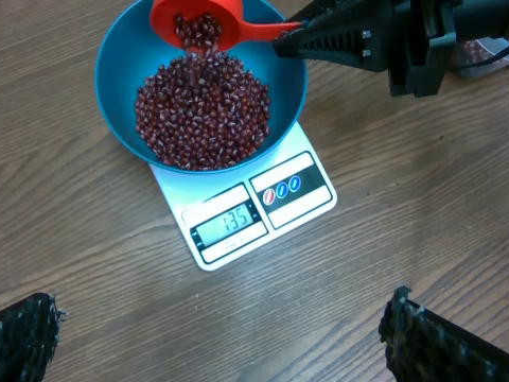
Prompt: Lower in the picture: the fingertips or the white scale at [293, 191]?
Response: The fingertips.

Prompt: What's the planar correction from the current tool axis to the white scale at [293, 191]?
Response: Right by 67 millimeters / down by 77 millimeters.

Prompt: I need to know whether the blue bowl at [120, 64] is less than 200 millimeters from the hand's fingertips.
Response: No.

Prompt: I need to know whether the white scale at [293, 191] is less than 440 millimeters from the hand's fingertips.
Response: Yes.

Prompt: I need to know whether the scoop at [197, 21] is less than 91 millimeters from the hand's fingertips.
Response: No.

